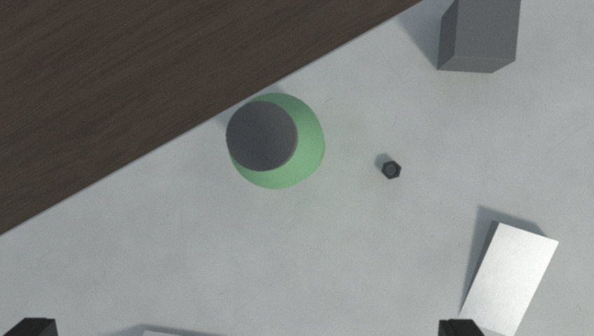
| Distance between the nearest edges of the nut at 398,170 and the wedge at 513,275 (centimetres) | 8 cm |
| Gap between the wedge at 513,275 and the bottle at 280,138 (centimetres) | 14 cm |
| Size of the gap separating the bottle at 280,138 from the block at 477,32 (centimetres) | 10 cm |
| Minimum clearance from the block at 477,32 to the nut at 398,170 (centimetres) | 8 cm |
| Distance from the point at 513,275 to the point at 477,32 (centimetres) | 18 cm |
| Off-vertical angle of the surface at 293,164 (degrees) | 24 deg |
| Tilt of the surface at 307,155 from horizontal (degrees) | 66 deg |
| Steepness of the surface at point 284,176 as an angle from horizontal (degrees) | 66 deg |
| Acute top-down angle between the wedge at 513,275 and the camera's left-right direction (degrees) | 72 deg |
